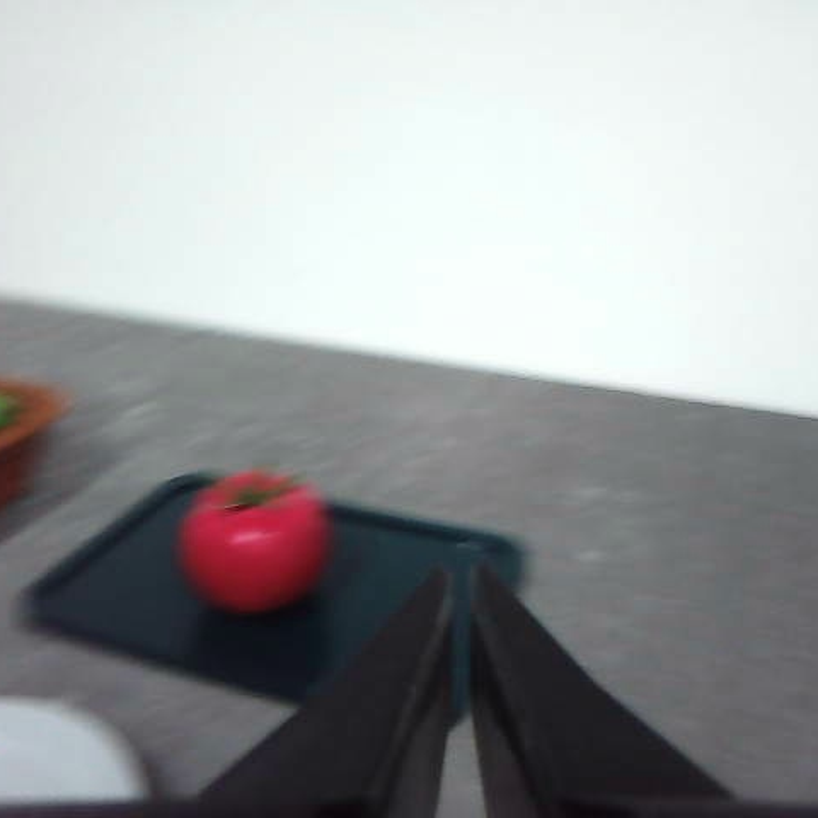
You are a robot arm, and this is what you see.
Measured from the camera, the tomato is 16.1 inches away.
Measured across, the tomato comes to 3.2 inches.
